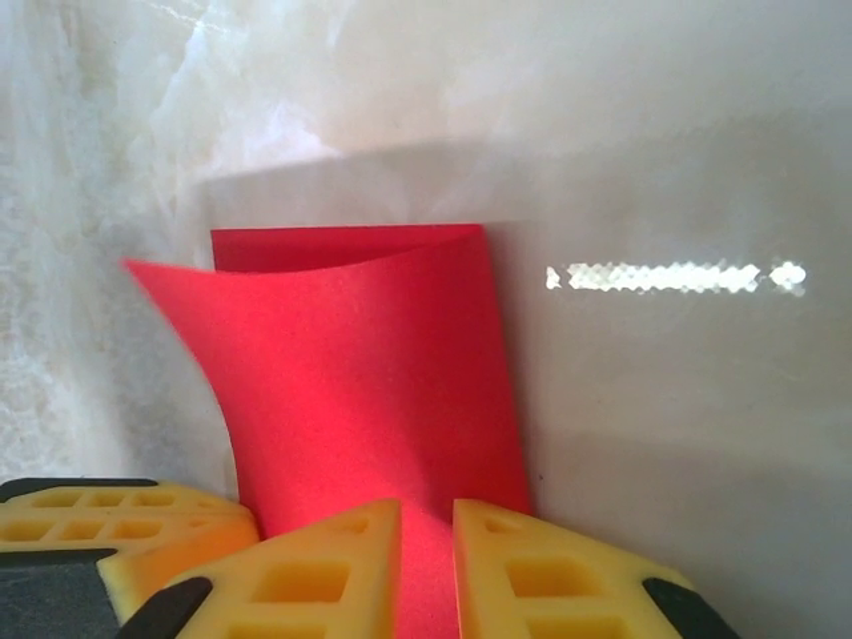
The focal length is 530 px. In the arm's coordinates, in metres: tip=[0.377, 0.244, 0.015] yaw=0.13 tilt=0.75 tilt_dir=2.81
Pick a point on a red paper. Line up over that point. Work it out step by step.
Red paper: at (348, 345)
Spot straight below the gripper: (442, 515)
Offset right in the image: about -0.017 m
Offset up in the image: about 0.030 m
Image right, in the arm's axes = (cos(yaw), sin(yaw)) = (cos(0.13), sin(0.13)) = (0.992, 0.130)
Image up, in the arm's axes = (-sin(yaw), cos(yaw)) = (-0.130, 0.992)
Move = offset right * image right + offset up * image up = -0.017 * (0.992, 0.130) + 0.030 * (-0.130, 0.992) = (-0.021, 0.028) m
New position = tip + move = (0.377, 0.244) + (-0.021, 0.028) = (0.356, 0.272) m
Distance to move = sqrt((-0.021)^2 + 0.028^2) = 0.035 m
Lined up to begin with (within 0.02 m)? 0.035 >= 0.02, so no
